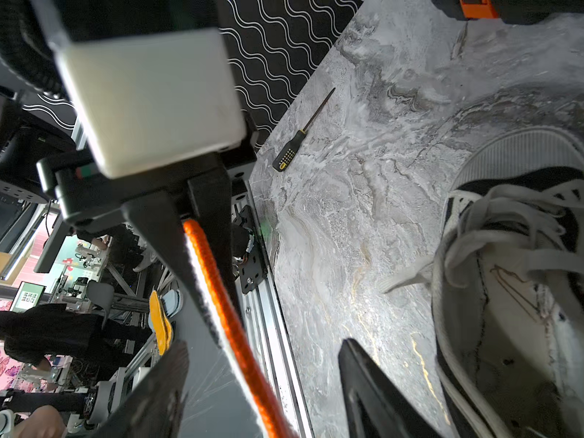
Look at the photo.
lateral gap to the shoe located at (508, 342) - right: 7 in
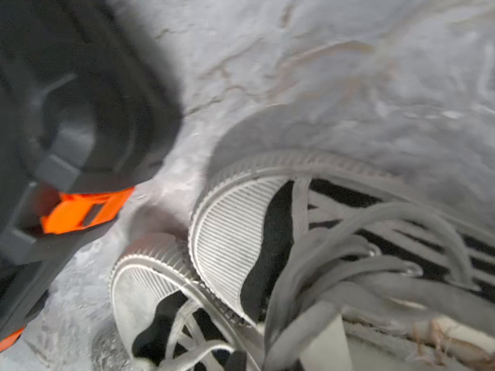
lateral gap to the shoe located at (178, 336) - left: 2 in
